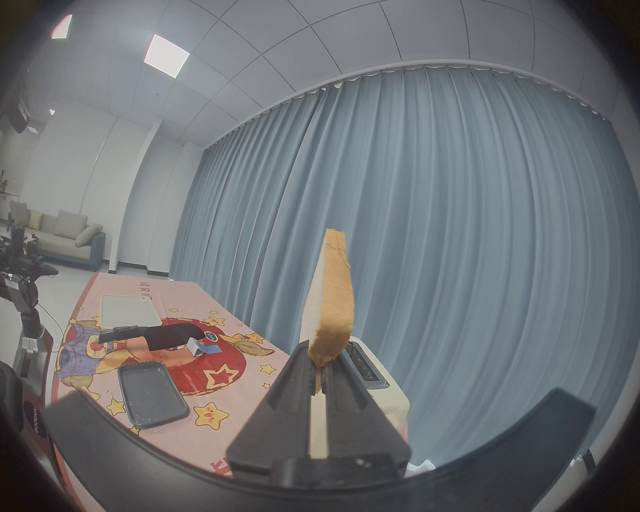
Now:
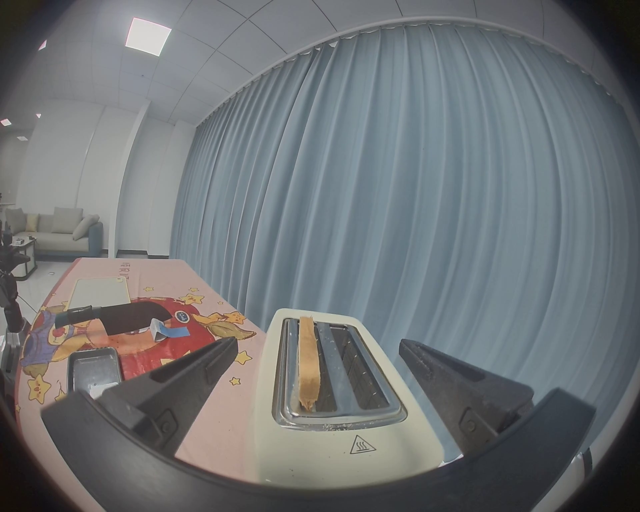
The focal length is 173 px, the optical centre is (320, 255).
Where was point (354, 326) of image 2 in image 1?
[357, 342]
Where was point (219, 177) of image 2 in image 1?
[227, 202]
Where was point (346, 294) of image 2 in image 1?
hidden
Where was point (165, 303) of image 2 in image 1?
[195, 324]
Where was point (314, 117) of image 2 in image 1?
[320, 156]
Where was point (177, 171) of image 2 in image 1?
[184, 189]
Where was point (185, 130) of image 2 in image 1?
[194, 151]
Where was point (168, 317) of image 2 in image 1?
[201, 336]
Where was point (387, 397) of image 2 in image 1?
[379, 379]
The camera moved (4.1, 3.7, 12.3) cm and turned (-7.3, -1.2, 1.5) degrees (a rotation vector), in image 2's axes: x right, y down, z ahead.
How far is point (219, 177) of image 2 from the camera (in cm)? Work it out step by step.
Match in image 1: (227, 202)
Lens distortion: too large to triangulate
Estimated depth ≈ 163.9 cm
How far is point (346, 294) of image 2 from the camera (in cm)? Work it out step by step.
Match in image 1: hidden, so can't triangulate
Estimated depth ≈ 83.2 cm
